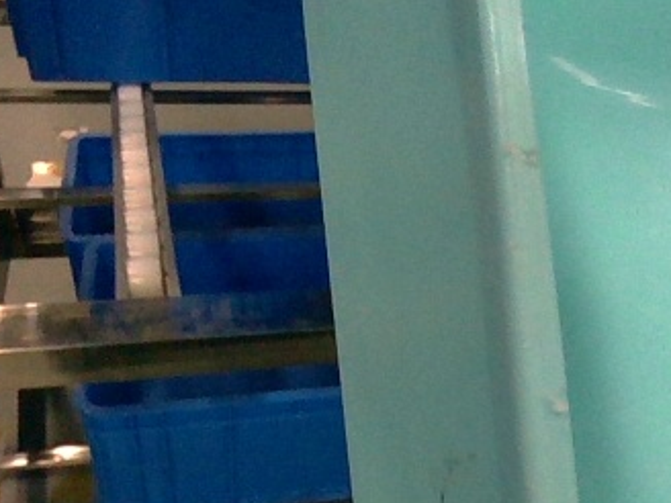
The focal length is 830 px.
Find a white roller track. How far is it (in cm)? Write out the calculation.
Position in the image: (140, 193)
Opposite edges: (113, 192), (164, 190)
Apparent size = sqrt((164 - 113)^2 + (192 - 190)^2) = 51 px
Actual size ≈ 3.8 cm
Depth = focal length * actual size / apparent size = 830 * 3.8 / 51 = 61.8 cm
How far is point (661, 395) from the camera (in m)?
0.184
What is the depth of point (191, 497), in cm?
82.3
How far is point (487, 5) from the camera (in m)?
0.063
